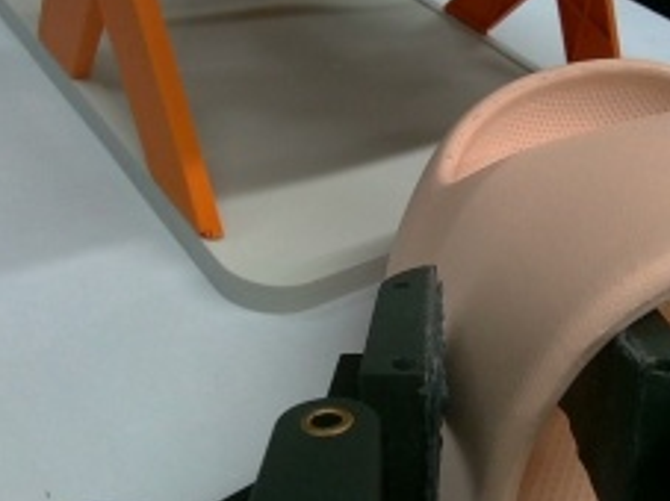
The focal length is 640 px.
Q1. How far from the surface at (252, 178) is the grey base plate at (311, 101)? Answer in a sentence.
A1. I'd say 6.9 cm.

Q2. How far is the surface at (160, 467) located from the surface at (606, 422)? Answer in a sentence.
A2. That's roughly 12.0 cm.

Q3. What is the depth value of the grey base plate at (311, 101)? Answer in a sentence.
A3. It's about 29.8 cm away.

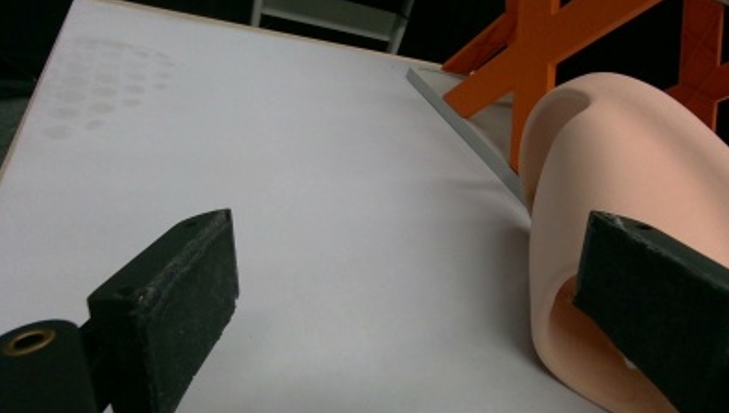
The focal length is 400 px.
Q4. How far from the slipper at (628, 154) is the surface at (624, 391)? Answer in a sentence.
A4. I'd say 10.0 cm.

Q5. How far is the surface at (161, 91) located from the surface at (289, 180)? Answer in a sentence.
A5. That's roughly 10.6 cm.

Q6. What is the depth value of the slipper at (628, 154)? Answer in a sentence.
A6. It's about 16.0 cm away.

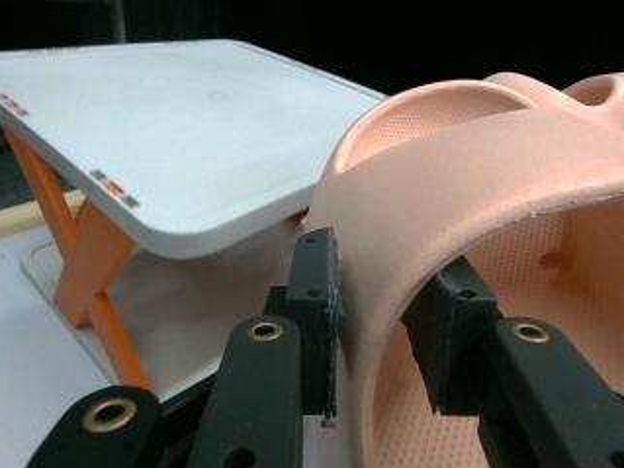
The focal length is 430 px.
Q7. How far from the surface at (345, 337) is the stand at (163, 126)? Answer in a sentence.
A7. I'd say 20.4 cm.

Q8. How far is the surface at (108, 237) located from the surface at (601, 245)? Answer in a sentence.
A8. That's roughly 21.6 cm.

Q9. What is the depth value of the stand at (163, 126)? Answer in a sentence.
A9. It's about 24.9 cm away.

